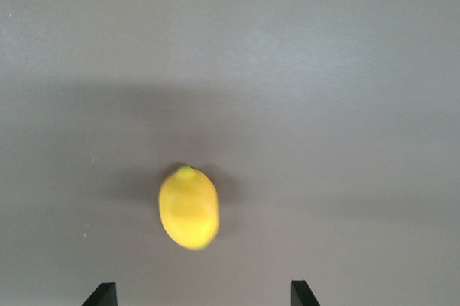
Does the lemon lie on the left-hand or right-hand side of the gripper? Left
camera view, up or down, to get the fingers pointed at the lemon Up
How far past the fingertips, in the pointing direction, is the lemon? Approx. 128 mm
